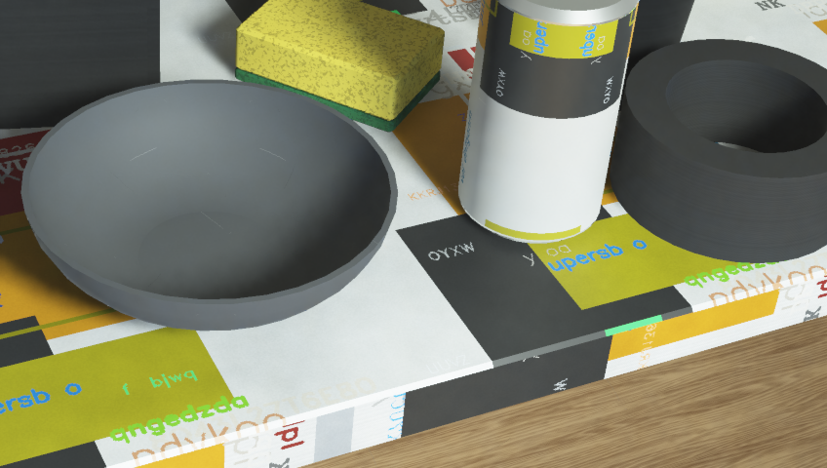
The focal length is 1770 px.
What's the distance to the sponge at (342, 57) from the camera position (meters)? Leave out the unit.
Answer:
0.848
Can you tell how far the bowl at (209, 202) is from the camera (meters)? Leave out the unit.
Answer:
0.793
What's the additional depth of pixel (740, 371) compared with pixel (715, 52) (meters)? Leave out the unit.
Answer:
0.839
